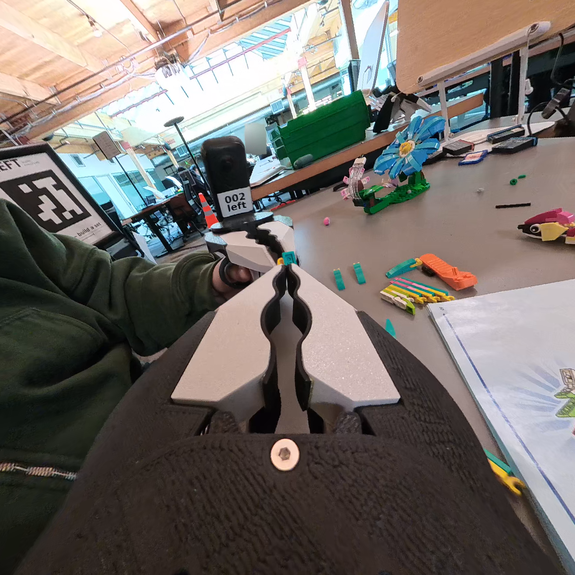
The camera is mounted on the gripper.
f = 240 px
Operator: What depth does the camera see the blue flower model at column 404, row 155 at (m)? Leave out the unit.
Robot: 0.434
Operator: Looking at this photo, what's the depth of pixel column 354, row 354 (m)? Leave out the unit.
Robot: 0.078
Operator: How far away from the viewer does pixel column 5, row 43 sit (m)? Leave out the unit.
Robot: 3.299
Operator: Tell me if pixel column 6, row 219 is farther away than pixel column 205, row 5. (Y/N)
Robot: N.
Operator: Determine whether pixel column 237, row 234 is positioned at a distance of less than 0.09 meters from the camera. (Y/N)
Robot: N.
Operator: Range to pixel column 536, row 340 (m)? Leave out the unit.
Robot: 0.157
